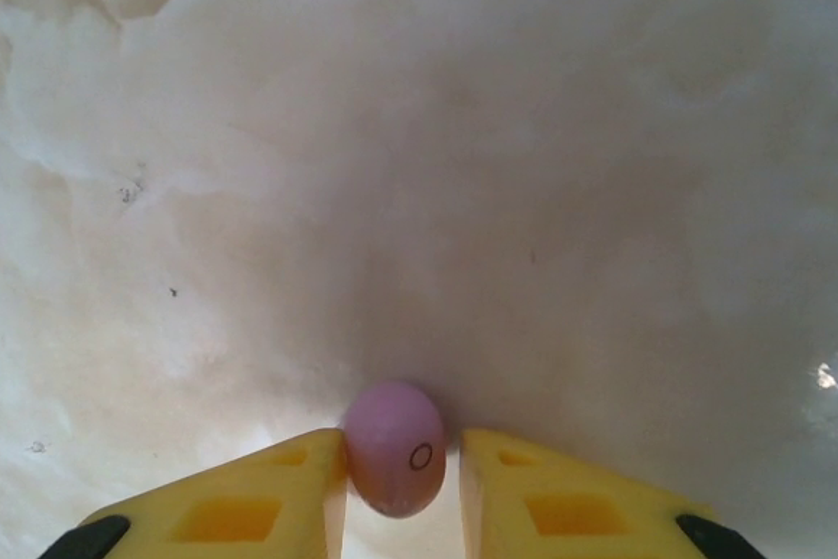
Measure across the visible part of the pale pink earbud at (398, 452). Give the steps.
Physical size ≈ 2.1 cm
Opposite edges: (387, 381), (408, 516)
Apparent size = √((408 - 387)² + (516 - 381)²) = 137 px
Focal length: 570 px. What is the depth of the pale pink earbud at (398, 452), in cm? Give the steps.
Distance = focal length × physical size / apparent size = 570 × 2.1 / 137 = 8.7 cm
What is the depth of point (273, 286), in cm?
9.8
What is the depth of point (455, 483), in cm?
9.7
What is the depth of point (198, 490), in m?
0.070
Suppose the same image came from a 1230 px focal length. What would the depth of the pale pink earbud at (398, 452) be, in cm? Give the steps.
Distance = focal length × physical size / apparent size = 1230 × 2.1 / 137 = 18.9 cm
